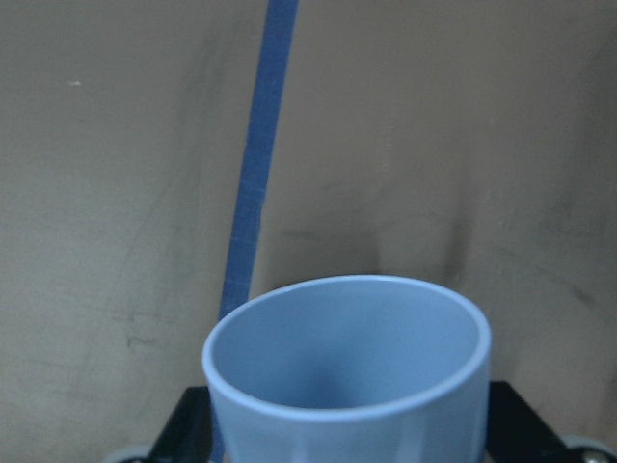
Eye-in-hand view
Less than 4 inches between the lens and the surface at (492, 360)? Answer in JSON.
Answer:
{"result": false}
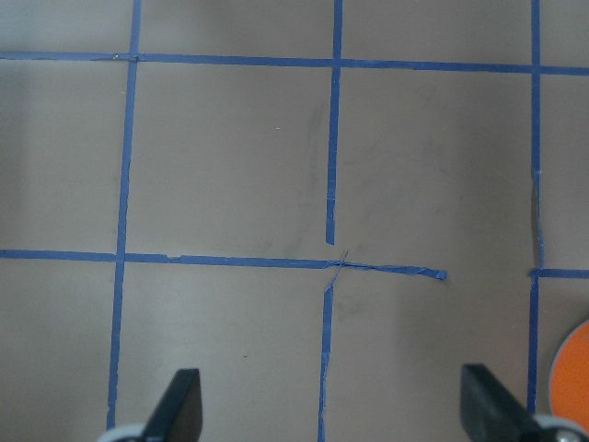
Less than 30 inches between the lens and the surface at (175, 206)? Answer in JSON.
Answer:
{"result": true}
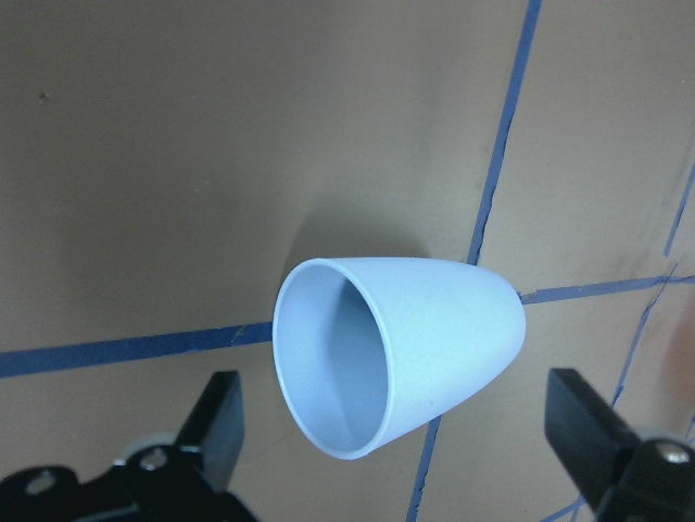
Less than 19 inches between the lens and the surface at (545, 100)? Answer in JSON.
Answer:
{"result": true}
